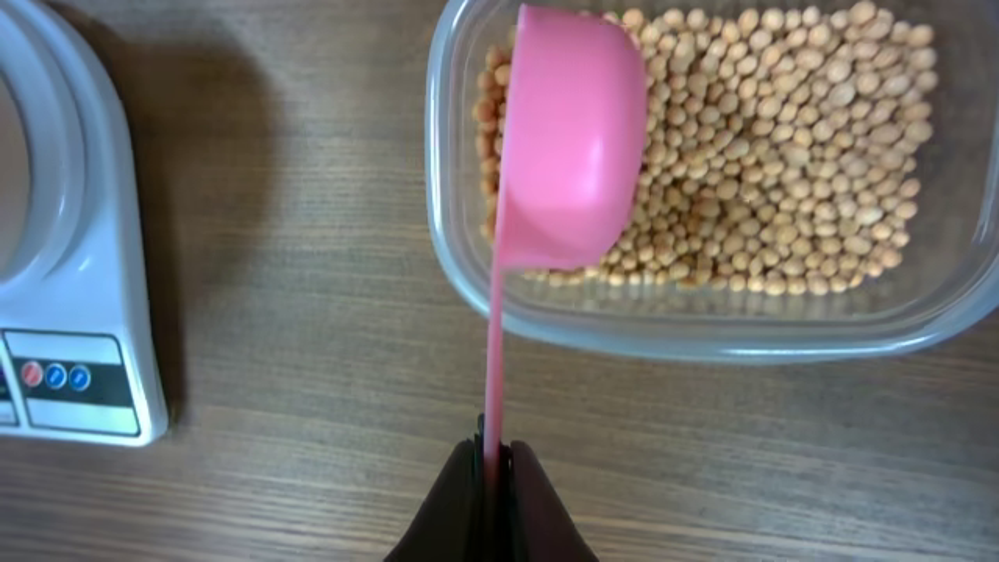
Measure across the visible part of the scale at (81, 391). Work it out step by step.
Real size ≈ 19.2 cm
Edge pixels: (84, 42), (84, 441)
Size in the image = 441 - 42 = 399 px
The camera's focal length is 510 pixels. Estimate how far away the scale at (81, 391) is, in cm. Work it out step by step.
Depth = focal length * real size / size in the image = 510 * 19.2 / 399 = 24.5 cm
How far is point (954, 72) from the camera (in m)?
0.141
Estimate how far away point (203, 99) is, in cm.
23.3
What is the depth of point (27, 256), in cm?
21.5
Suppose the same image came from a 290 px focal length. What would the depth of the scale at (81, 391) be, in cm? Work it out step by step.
Depth = focal length * real size / size in the image = 290 * 19.2 / 399 = 14.0 cm
